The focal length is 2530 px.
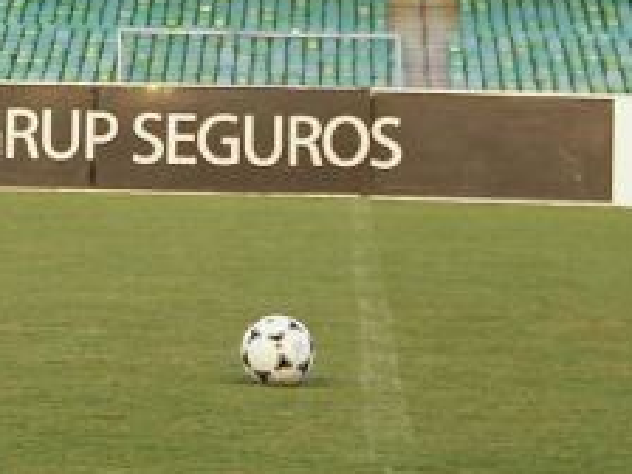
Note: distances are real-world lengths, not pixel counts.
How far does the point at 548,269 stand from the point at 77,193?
9012 millimetres

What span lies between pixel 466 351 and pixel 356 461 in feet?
11.9

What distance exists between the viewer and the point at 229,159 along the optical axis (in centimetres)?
2557

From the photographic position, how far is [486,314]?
13.9 meters

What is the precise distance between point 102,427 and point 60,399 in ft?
2.72

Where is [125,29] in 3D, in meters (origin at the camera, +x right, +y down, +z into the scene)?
(-3.05, -3.32, 40.33)

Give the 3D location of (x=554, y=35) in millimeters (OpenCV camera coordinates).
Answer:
(3928, -3329, 41810)

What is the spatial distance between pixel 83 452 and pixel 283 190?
675 inches

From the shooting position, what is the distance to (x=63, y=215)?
2162 centimetres

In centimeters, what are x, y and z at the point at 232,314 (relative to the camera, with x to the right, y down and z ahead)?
(-45, 42, 1362)

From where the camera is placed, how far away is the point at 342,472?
325 inches

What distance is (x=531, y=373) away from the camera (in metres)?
11.2

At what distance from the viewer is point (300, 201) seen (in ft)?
80.9

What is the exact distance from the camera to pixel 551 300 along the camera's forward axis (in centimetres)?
1487

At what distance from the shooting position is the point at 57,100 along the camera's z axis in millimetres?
25575

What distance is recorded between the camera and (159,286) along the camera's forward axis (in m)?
15.2
